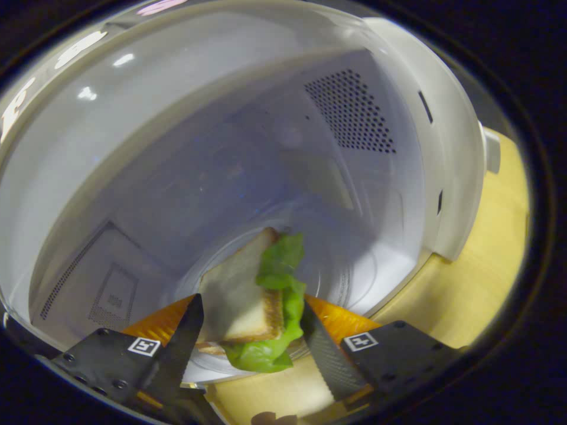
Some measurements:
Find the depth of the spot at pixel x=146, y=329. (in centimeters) The camera sees the spot at pixel x=146, y=329 at a depth of 6.0 cm.
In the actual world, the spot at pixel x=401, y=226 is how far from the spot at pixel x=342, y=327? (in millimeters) Measured in 3D, the distance from the spot at pixel x=401, y=226 to the spot at pixel x=342, y=327 is 95 mm.
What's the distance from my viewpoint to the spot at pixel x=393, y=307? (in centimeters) In this image, the depth of the spot at pixel x=393, y=307 is roughly 14.4 cm.
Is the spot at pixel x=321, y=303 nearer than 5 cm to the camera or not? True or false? False
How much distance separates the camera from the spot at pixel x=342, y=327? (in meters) Looking through the camera, the spot at pixel x=342, y=327 is about 0.078 m away.
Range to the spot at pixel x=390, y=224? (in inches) The distance between the lens and the spot at pixel x=390, y=224 is 5.5 in.
